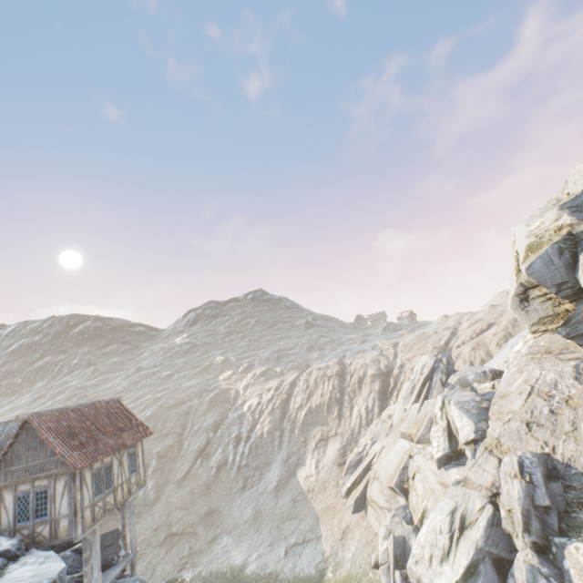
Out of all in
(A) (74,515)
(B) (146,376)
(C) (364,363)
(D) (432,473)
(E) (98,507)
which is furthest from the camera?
(B) (146,376)

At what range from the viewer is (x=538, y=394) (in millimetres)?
17469

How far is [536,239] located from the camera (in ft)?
60.4

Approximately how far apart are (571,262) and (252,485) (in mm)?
36047

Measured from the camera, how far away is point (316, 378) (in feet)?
170

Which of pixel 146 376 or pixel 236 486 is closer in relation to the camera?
pixel 236 486

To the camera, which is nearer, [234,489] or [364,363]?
[234,489]

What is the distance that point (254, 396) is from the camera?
52.9 meters

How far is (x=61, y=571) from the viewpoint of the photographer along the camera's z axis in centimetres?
1100

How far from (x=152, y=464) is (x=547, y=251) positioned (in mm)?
48255

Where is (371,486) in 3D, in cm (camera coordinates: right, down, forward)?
(724, 1775, 2648)

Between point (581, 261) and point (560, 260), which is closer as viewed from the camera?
point (581, 261)

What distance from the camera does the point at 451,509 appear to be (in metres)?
17.3

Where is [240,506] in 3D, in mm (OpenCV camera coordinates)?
(-5412, 22964, 31203)

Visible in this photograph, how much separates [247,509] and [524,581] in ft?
83.1

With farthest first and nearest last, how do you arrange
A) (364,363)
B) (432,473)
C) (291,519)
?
(364,363) > (291,519) > (432,473)

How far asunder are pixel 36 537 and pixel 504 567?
22342 mm

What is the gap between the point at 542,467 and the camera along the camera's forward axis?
572 inches

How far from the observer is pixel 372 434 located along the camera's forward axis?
111 ft

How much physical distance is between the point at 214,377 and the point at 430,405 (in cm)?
5314

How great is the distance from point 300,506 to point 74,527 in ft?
70.2

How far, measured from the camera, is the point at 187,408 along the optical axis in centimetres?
5381

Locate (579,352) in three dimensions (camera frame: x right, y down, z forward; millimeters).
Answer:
(16938, 3612, 17125)
